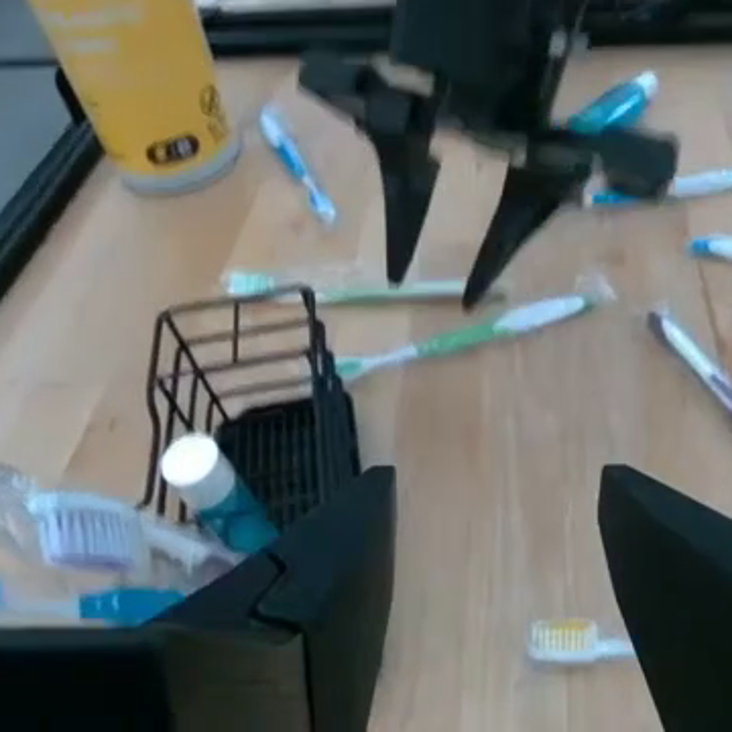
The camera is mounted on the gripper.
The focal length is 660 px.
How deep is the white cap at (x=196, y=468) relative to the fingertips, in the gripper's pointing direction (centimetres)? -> 12.5
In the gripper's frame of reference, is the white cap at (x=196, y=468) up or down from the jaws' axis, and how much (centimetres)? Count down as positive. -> 6.4
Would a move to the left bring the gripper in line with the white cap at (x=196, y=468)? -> Yes.
